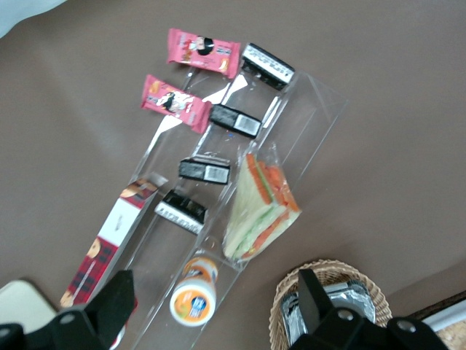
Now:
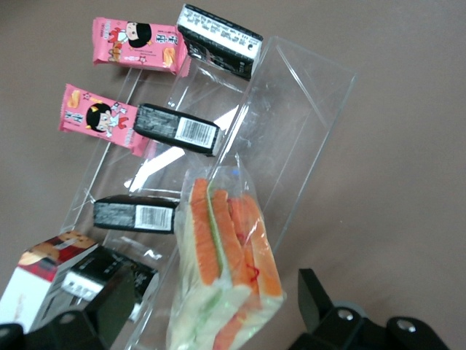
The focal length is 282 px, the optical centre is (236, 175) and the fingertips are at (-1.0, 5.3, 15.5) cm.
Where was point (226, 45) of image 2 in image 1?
[272, 72]
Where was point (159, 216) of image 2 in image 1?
[220, 173]
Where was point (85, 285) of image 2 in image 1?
[170, 211]
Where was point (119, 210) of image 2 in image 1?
[195, 168]
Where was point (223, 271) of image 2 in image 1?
[273, 199]
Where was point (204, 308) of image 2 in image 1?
[261, 216]
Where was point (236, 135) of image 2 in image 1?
[271, 129]
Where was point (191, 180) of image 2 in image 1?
[243, 153]
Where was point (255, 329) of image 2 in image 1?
[279, 233]
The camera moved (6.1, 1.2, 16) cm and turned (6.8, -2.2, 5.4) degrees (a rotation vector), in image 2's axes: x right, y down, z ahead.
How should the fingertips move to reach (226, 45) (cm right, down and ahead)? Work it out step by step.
Same point in image 1: (272, 72)
Lens distortion: small
Corrected for the turn = (272, 72) rotated by (-6.8, 2.2, -5.4) degrees = (274, 105)
Shift in y = 105 − 45 = 60 px
Pixels from centre = 105 − 175 = -70 px
Depth = (focal length × move down − pixels from centre × move ahead) ÷ shift = (282 × 1.2 − (-70) × 16) ÷ 60 = (338.4 − (-1120)) ÷ 60 = 1458.4 ÷ 60 = 24.3 cm
Right of the camera = (x − centre x) × depth ÷ focal length = (226 − 236) × 24.3 ÷ 282 = -0.9 cm
Down from the camera = (y − centre y) × depth ÷ focal length = (45 − 175) × 24.3 ÷ 282 = -11.2 cm
Offset = (right, down, depth) − fingertips = (-0.9, -11.2, 24.3) − (-1.0, 5.3, 15.5) = (0.1, -16.5, 8.8) cm
Between the fingers? no
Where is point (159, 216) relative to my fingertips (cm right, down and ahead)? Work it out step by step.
Same point in image 1: (220, 173)
Lens distortion: small
Corrected for the turn = (220, 173) rotated by (-6.8, 2.2, -5.4) degrees = (232, 208)
Shift in x = 232 − 159 = 73 px
Pixels from centre = 232 − 236 = -4 px
Depth = (focal length × move right − pixels from centre × move ahead) ÷ shift = (282 × 6.1 − (-4) × 16) ÷ 73 = (1720.2 − (-64)) ÷ 73 = 1784.2 ÷ 73 = 24.4 cm
Right of the camera = (x − centre x) × depth ÷ focal length = (159 − 236) × 24.4 ÷ 282 = -6.7 cm
Down from the camera = (y − centre y) × depth ÷ focal length = (216 − 175) × 24.4 ÷ 282 = 3.5 cm
Offset = (right, down, depth) − fingertips = (-6.7, 3.5, 24.4) − (-1.0, 5.3, 15.5) = (-5.7, -1.8, 8.9) cm
Between the fingers? no
